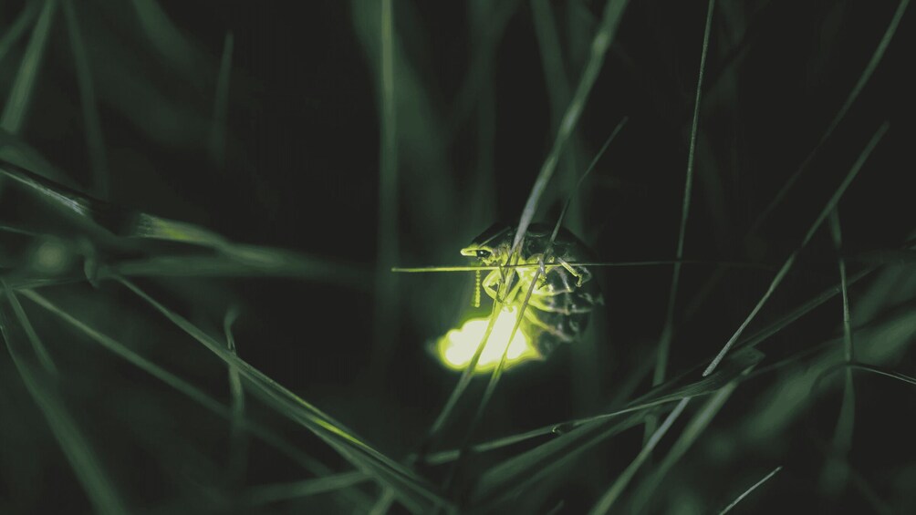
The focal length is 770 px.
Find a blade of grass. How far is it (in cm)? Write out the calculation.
Location: (179, 386)
Endpoints: (22, 293), (327, 471)
Span in pixels = √((327 - 22)² + (471 - 293)²) = 353 px
Real span ≈ 2.0 cm
Distance = focal length × real span / span in pixels = 770 × 2.0 / 353 = 4.4 cm
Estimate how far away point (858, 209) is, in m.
0.06
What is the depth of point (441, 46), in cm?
6.1
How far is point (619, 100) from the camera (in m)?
0.06
